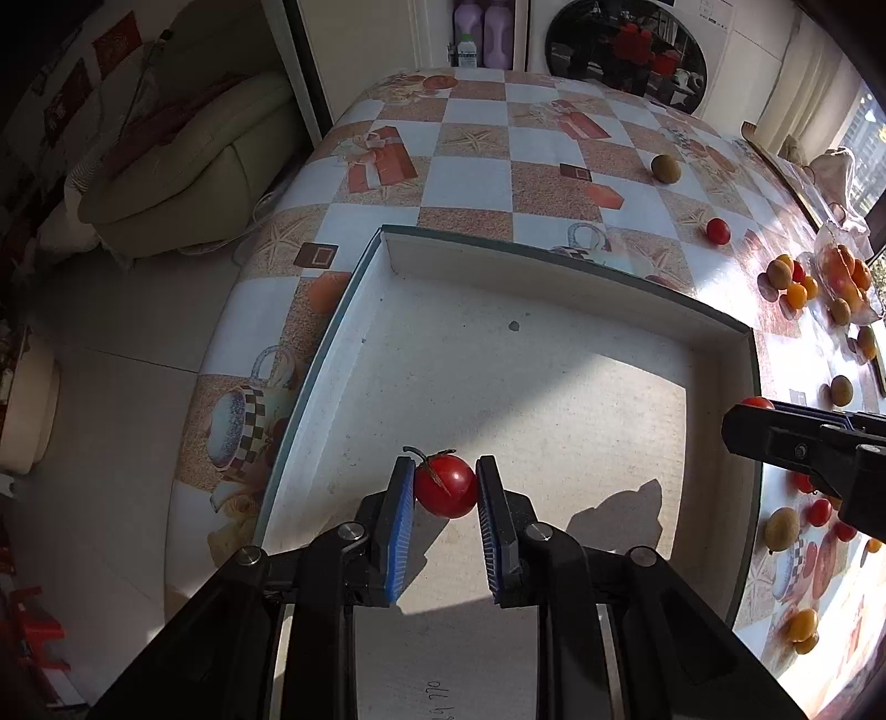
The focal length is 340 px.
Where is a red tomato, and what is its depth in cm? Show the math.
Location: (453, 496)
Edge pixels: (437, 453), (453, 518)
Apparent size = sqrt((453 - 437)^2 + (518 - 453)^2) = 67 px
True size: about 2.3 cm
Depth = focal length * true size / apparent size = 340 * 2.3 / 67 = 11.7 cm
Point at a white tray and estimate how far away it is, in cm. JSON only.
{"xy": [598, 406], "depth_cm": 15.5}
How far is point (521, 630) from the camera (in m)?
0.12
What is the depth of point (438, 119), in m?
0.26
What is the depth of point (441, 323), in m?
0.17
